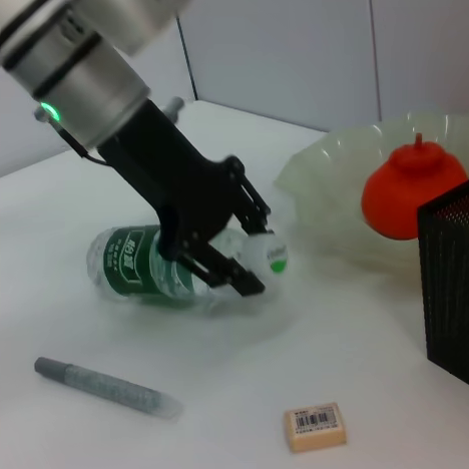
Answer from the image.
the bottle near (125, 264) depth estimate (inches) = 18.9
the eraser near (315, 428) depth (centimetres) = 34.6
